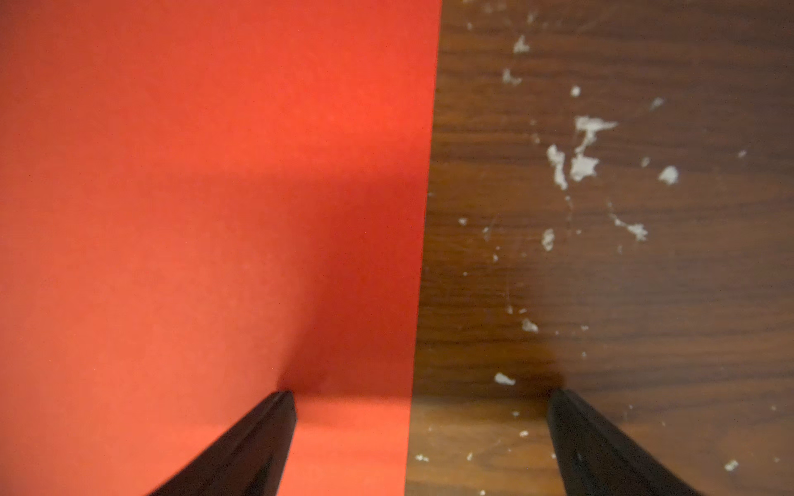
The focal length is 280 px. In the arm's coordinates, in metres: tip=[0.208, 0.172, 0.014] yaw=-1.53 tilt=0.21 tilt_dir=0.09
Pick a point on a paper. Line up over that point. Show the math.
Paper: pixel (215, 215)
Where the gripper would land: (410, 403)
Offset right in the picture ~ -0.056 m
Offset up in the picture ~ 0.061 m
Picture right, in the arm's axes = (cos(yaw), sin(yaw)) = (cos(-1.53), sin(-1.53)) = (0.041, -0.999)
Picture up, in the arm's axes = (-sin(yaw), cos(yaw)) = (0.999, 0.041)
Move = offset right * picture right + offset up * picture up = -0.056 * (0.041, -0.999) + 0.061 * (0.999, 0.041) = (0.059, 0.058) m
New position = tip + move = (0.208, 0.172) + (0.059, 0.058) = (0.267, 0.230) m
Length of the move = sqrt(0.059**2 + 0.058**2) = 0.083 m
Lined up to begin with (within 0.02 m)? 0.083 >= 0.02, so no
